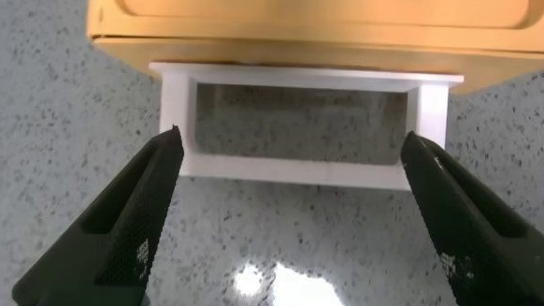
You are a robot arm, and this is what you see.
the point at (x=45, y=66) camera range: 20.7cm.
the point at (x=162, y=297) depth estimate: 20.1cm.
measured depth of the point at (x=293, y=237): 19.7cm.
